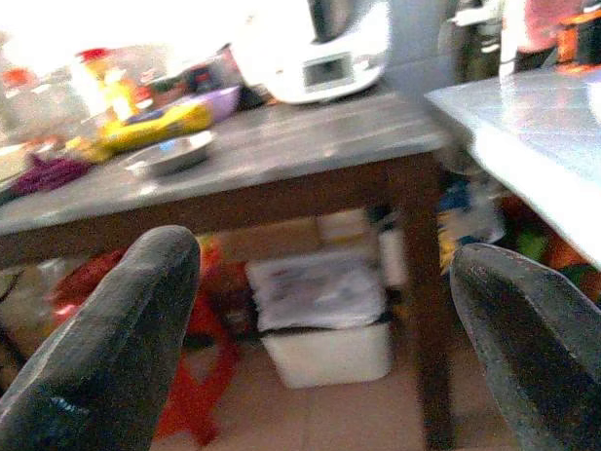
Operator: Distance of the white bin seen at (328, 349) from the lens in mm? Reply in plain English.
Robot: Estimated at 962 mm.
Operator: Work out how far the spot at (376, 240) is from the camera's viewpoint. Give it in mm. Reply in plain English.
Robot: Around 1071 mm.
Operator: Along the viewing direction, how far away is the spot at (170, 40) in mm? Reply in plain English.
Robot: Maybe 1097 mm.
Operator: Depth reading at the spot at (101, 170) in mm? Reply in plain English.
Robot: The camera is 774 mm from the spot at (101, 170).
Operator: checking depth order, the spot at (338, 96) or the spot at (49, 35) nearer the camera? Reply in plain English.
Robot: Going with the spot at (338, 96).
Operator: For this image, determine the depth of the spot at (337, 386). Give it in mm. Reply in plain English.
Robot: Roughly 1037 mm from the viewpoint.
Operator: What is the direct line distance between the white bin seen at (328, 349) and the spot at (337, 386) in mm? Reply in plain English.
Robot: About 146 mm apart.
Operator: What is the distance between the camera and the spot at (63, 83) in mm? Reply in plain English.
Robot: 1097 mm or so.
